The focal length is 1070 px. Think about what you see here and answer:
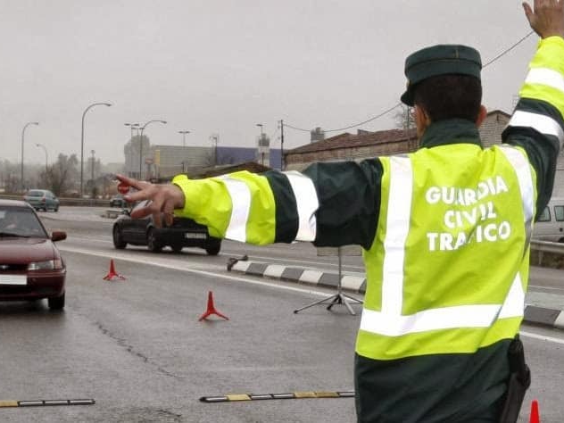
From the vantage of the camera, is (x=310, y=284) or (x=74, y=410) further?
(x=310, y=284)

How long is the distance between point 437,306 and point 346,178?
44cm

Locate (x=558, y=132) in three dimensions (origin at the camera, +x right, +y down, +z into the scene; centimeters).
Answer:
(84, -24, 328)

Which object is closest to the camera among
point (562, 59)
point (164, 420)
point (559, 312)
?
point (562, 59)

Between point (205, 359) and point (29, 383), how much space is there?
194 centimetres

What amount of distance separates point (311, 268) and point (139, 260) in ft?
14.3

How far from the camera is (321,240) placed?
2834 millimetres

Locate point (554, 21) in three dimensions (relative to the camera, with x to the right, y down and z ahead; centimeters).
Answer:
(87, -61, 348)

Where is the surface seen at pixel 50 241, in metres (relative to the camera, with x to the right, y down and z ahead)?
(-3.06, 0.40, 14.06)

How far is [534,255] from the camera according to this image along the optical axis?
91.6 ft

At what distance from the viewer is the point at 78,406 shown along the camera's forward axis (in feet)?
24.6

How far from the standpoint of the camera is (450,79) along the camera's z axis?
3.10 metres

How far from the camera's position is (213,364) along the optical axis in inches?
375

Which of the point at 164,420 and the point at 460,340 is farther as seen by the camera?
the point at 164,420

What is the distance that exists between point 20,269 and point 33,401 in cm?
563

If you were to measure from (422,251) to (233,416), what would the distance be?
181 inches

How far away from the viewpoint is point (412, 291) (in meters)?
2.89

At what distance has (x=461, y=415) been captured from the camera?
290 cm

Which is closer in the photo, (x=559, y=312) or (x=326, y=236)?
(x=326, y=236)

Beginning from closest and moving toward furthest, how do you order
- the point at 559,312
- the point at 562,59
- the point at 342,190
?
the point at 342,190 < the point at 562,59 < the point at 559,312

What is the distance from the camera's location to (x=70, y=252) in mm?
27287

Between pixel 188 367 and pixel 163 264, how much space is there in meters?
14.4

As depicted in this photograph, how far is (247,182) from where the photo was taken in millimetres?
2780
